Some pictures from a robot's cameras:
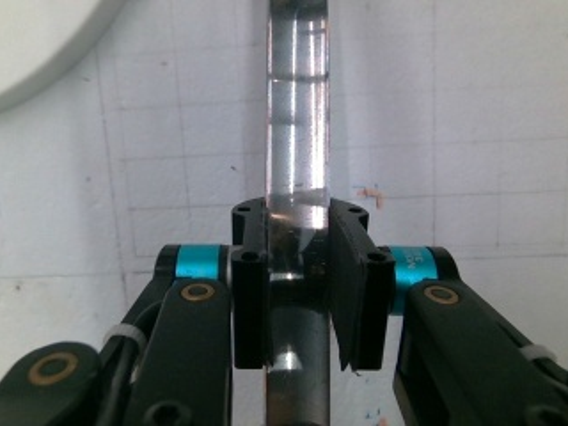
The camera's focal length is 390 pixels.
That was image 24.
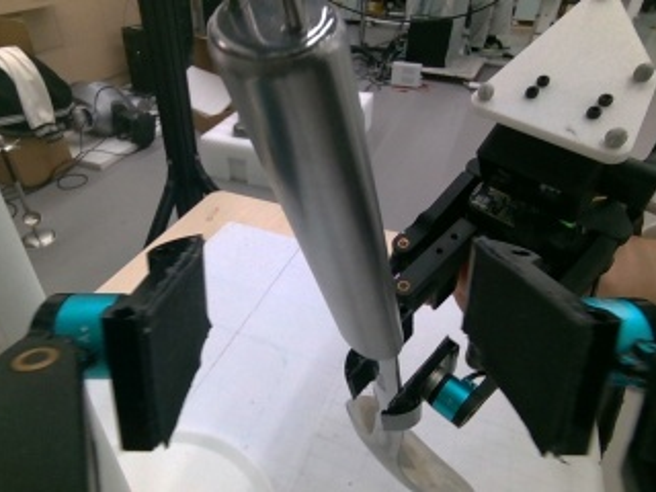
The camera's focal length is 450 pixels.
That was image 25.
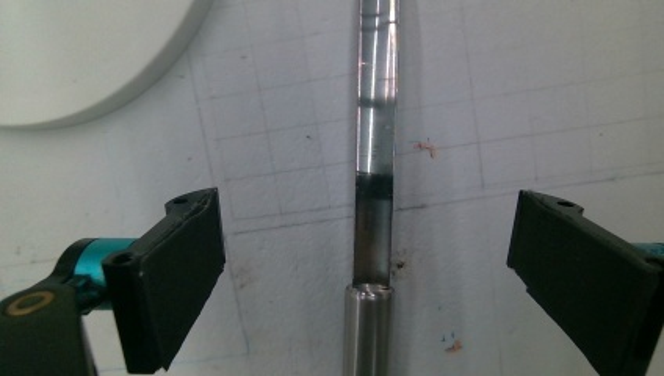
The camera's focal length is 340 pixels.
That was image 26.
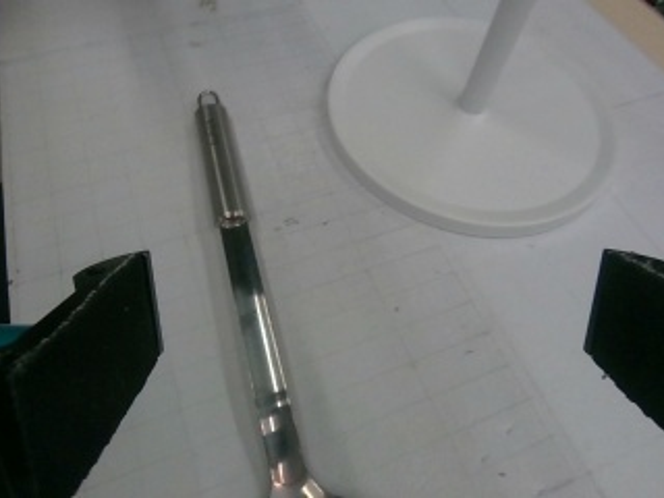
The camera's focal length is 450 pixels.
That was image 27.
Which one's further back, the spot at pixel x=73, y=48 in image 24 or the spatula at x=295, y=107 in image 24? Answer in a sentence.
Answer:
As for the spot at pixel x=73, y=48 in image 24 and the spatula at x=295, y=107 in image 24, the farther away is the spot at pixel x=73, y=48 in image 24.
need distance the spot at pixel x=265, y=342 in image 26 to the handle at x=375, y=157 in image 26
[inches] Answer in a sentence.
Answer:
The distance from the spot at pixel x=265, y=342 in image 26 to the handle at x=375, y=157 in image 26 is 4.3 inches.
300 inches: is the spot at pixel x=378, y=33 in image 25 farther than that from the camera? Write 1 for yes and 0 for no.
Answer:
0
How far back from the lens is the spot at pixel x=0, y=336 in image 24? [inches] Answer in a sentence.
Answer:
The spot at pixel x=0, y=336 in image 24 sits 6.4 inches from the camera.
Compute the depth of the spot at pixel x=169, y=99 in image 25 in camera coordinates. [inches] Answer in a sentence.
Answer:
Seen from the camera, the spot at pixel x=169, y=99 in image 25 lies at a depth of 51.0 inches.
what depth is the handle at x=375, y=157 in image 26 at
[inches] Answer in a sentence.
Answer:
The scene depth at the handle at x=375, y=157 in image 26 is 6.1 inches.
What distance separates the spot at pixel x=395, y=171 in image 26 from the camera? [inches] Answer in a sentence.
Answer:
The camera sees the spot at pixel x=395, y=171 in image 26 at a depth of 6.2 inches.
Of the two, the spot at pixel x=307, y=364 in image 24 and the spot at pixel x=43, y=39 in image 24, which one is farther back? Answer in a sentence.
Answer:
Of the spot at pixel x=307, y=364 in image 24 and the spot at pixel x=43, y=39 in image 24, the more remote from the camera is the spot at pixel x=43, y=39 in image 24.
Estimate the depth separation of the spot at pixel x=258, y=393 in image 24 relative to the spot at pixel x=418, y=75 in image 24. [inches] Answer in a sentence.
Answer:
Subtracting the depth of the spot at pixel x=418, y=75 in image 24 from that of the spot at pixel x=258, y=393 in image 24 gives 0.9 inches.
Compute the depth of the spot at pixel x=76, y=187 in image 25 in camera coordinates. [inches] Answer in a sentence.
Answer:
The camera is separated from the spot at pixel x=76, y=187 in image 25 by 77.1 inches.
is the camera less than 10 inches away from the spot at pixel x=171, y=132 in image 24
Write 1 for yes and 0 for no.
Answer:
1
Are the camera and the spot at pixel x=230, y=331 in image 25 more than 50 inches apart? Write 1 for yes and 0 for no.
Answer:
0
